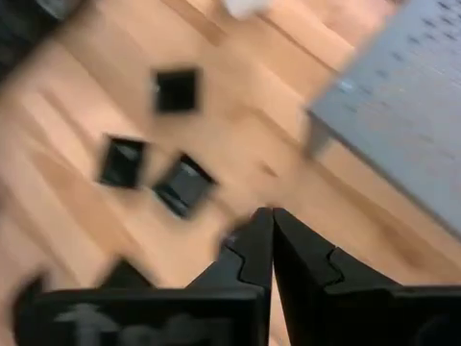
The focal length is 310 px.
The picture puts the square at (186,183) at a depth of 373 mm.
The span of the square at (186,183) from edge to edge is 59 mm.
